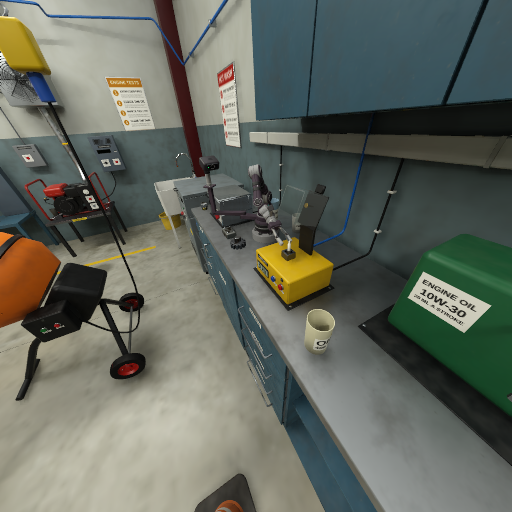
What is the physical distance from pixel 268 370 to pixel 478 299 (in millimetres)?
794

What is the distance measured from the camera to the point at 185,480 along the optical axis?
0.977 metres

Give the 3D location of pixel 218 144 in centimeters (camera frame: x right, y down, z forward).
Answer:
(-49.2, -146.3, 246.7)

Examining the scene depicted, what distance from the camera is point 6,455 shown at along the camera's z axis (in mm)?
1092

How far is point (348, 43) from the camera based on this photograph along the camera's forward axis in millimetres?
499

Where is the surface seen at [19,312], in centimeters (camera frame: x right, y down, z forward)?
(-125.9, 30.1, 100.1)

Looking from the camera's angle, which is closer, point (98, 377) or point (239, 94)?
point (98, 377)

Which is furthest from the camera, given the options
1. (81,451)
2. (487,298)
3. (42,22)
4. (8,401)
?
(42,22)

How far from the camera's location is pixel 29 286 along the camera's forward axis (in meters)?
0.994

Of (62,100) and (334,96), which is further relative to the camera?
(62,100)

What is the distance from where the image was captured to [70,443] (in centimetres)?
111.9

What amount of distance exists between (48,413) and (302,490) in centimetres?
164.0

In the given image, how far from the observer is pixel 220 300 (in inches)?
77.37

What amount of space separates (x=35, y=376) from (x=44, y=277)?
1025mm

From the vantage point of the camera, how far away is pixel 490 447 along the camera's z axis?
1.321ft

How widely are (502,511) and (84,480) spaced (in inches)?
65.80

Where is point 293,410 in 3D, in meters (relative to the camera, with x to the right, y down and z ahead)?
(0.182, 0.751, 0.914)

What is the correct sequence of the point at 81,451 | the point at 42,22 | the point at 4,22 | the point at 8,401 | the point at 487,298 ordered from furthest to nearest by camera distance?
the point at 42,22 > the point at 8,401 > the point at 81,451 > the point at 4,22 > the point at 487,298

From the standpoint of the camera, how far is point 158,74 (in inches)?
108.88

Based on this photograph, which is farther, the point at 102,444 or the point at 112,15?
the point at 112,15

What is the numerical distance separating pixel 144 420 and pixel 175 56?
411.9 cm

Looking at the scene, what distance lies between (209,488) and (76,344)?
5.106 ft

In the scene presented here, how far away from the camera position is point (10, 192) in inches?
101.56
